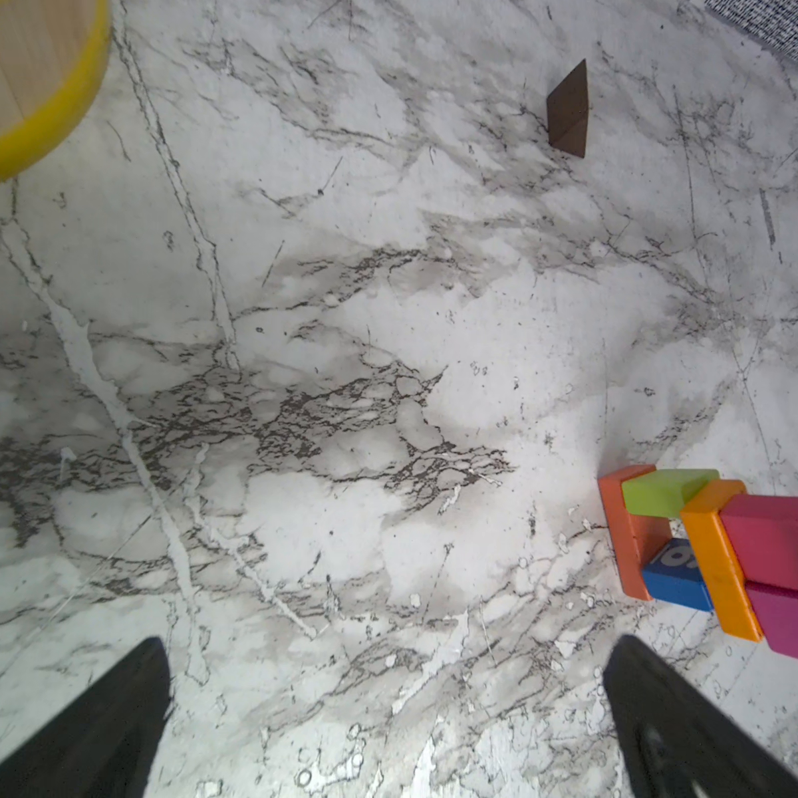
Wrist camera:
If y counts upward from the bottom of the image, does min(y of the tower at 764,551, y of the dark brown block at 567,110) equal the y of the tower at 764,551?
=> yes
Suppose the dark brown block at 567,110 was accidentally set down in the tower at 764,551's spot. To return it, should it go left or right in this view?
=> left
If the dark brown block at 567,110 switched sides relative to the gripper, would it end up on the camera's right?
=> no
